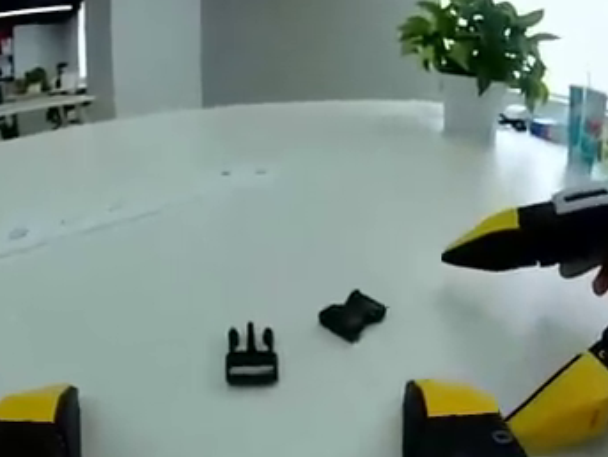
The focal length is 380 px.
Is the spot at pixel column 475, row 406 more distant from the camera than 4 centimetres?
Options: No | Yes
Yes
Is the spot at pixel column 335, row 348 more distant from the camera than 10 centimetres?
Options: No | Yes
Yes
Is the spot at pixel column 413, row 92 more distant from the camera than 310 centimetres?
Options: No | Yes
No
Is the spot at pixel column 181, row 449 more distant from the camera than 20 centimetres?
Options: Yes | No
No
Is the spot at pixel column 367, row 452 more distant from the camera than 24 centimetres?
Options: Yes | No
No
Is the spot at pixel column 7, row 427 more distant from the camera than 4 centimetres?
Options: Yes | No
Yes
